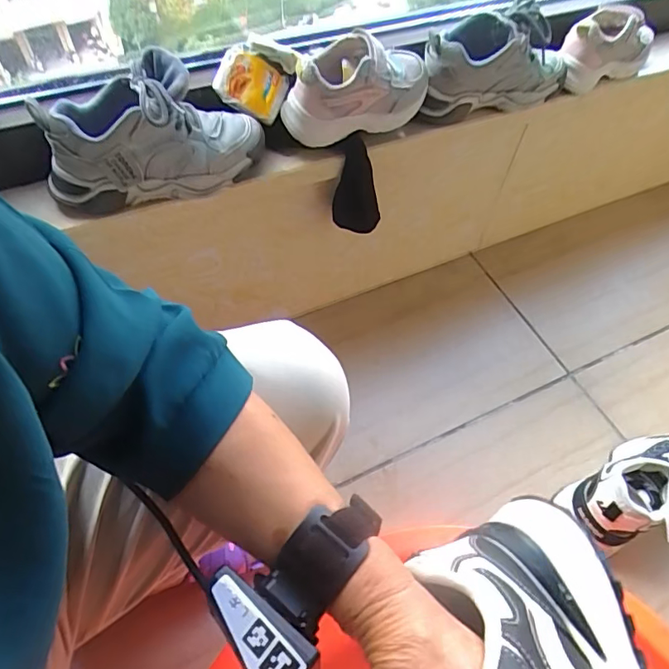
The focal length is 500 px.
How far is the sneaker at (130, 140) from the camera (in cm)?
50.5
